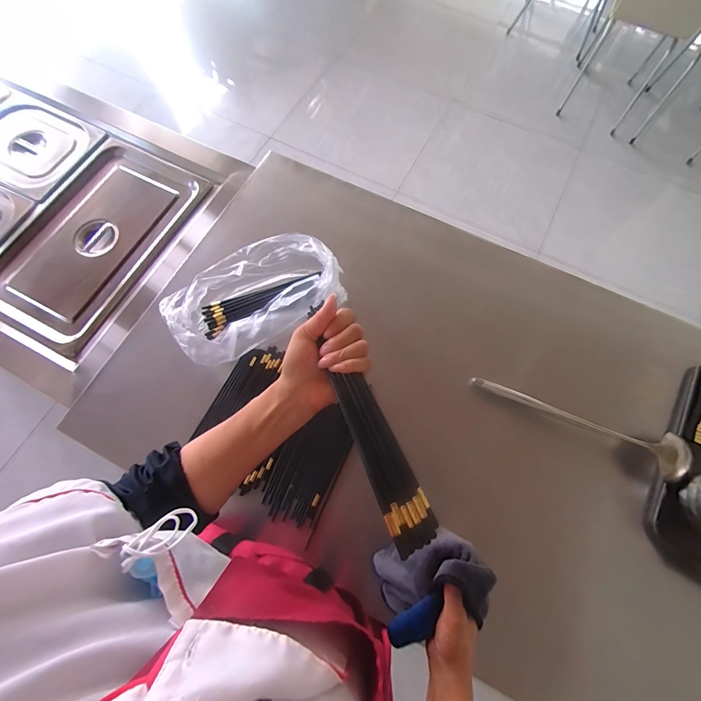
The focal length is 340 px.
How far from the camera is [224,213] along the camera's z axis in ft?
2.699

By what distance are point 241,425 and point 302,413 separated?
0.230 feet

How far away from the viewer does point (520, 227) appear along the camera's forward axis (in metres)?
1.758

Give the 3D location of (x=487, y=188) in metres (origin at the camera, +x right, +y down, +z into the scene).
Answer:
(0.730, -0.862, 1.833)

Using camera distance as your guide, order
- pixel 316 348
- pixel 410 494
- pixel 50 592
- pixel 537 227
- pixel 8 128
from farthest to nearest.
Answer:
pixel 537 227 > pixel 8 128 > pixel 316 348 > pixel 410 494 > pixel 50 592

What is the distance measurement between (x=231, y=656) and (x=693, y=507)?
0.750 metres

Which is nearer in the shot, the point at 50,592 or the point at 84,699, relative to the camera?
the point at 84,699

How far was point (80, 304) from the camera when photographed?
0.799 meters

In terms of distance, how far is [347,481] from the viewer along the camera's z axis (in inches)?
24.73

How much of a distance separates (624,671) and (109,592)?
824mm

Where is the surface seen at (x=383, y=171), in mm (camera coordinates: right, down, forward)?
(197, -1070, 2053)

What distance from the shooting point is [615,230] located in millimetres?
1869

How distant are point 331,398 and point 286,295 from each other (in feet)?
1.065

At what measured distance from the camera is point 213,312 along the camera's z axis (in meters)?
0.721

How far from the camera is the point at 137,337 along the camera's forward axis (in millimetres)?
707

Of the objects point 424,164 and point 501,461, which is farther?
point 424,164

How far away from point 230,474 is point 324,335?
0.612ft

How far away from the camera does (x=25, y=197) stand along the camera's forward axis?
83.9 cm

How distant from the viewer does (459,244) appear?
742 millimetres

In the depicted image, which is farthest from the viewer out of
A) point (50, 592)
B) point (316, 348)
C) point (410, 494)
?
point (316, 348)

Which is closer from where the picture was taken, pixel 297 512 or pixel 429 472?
pixel 297 512

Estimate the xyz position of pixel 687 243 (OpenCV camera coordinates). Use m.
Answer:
(1.878, -0.598, 1.917)

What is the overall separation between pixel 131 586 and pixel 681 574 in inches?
32.41
